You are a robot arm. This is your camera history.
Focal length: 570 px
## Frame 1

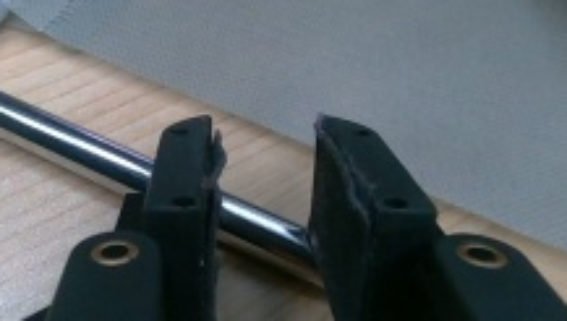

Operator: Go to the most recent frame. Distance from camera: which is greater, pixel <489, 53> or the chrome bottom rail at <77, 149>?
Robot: Looks like pixel <489, 53>.
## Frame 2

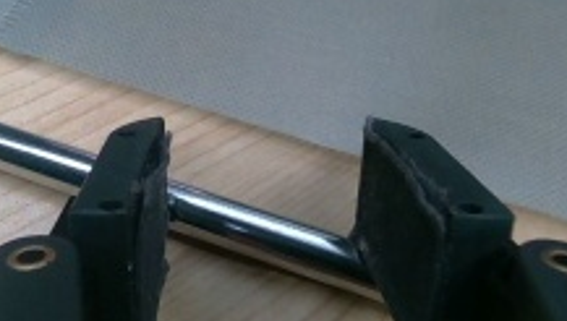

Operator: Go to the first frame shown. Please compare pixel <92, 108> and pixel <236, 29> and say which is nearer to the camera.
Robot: That would be pixel <92, 108>.
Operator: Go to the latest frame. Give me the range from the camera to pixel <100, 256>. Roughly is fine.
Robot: Somewhere near 68 mm.
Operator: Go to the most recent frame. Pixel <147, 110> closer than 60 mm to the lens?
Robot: no
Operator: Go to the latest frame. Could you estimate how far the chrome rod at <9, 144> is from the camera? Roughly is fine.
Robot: It's about 115 mm away.
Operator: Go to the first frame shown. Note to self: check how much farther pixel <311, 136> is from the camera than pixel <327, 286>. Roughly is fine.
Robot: Pixel <311, 136> sits 38 mm further back.
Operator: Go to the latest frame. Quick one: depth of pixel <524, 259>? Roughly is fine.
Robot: 72 mm from the camera.
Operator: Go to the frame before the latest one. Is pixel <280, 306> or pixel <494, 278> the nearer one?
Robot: It looks like pixel <494, 278> is nearer.
